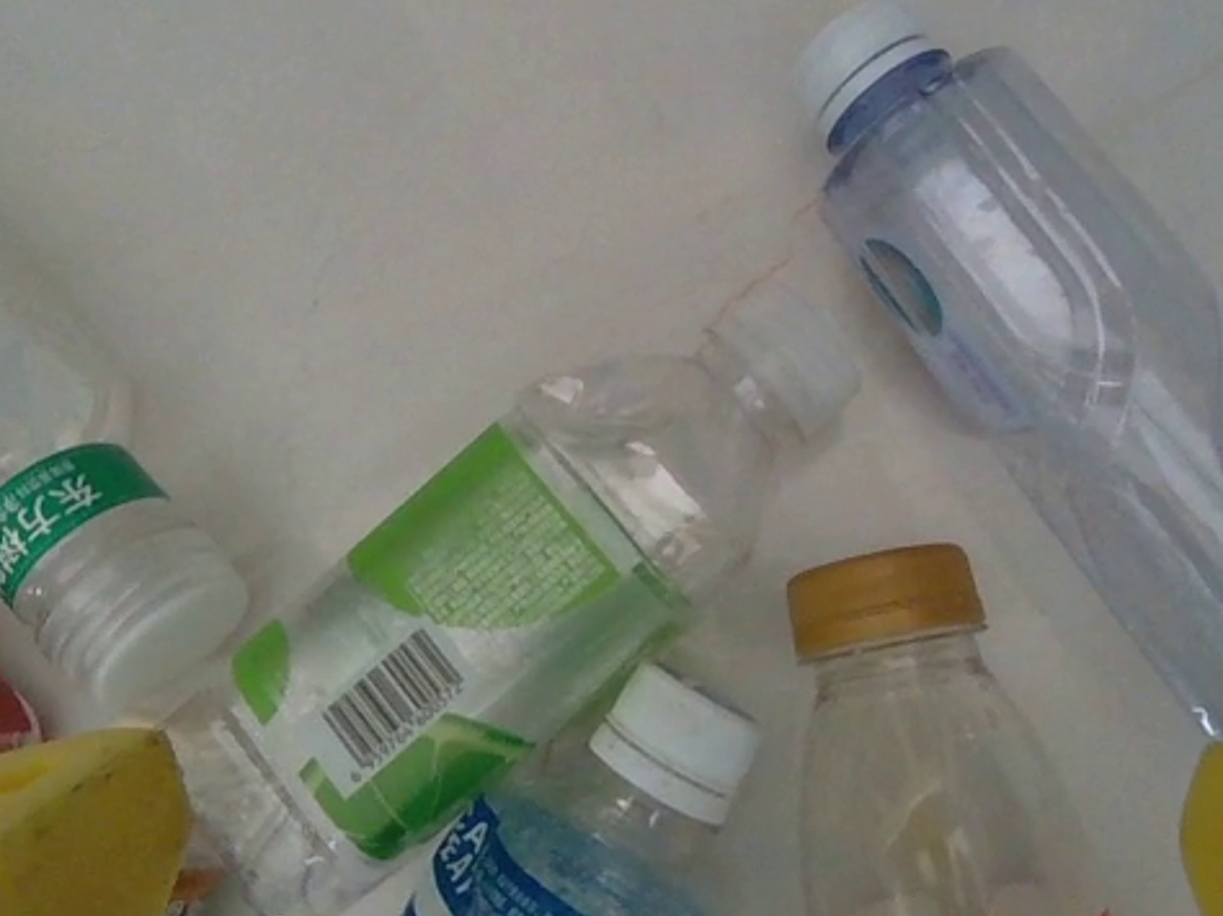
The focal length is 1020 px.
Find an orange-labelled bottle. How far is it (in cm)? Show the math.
Location: (906, 837)
Edges: (801, 829), (1064, 787)
Size in pixels = √((1064 − 801)² + (829 − 787)²) = 266 px
Real size ≈ 5.2 cm
Distance = focal length × real size / size in pixels = 1020 × 5.2 / 266 = 19.9 cm
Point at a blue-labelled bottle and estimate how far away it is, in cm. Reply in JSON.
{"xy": [558, 914], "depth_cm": 17.5}
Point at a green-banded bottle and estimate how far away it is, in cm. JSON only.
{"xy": [68, 527], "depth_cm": 21.6}
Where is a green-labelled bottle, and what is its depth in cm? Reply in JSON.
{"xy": [494, 605], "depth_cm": 19.2}
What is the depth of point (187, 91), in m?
0.283
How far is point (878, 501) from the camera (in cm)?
24.5
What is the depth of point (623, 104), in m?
0.270
